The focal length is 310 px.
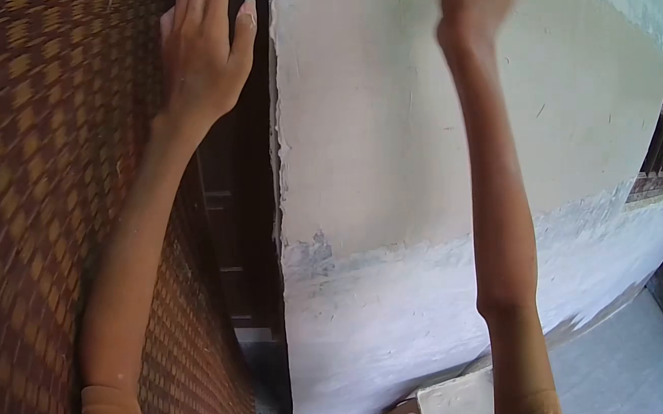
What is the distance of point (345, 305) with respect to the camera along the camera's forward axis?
567 millimetres

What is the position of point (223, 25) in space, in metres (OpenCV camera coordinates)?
(-0.085, -0.146, 0.208)

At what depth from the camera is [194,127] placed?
22.9cm

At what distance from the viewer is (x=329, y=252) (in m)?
0.467

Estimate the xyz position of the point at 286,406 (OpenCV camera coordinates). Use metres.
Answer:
(-0.184, 0.952, 1.247)

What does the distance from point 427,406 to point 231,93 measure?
3.576 ft

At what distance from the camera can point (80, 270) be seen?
0.204 m

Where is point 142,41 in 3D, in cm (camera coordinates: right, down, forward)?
(-20.5, -17.9, 25.9)

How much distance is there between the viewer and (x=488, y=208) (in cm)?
24.0

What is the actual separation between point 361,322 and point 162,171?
524 millimetres

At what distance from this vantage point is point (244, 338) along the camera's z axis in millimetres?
1503

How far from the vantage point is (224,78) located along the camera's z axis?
0.744 ft

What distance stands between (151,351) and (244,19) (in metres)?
0.416

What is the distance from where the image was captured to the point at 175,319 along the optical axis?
448mm

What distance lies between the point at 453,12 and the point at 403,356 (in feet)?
2.810

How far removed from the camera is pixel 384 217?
436mm
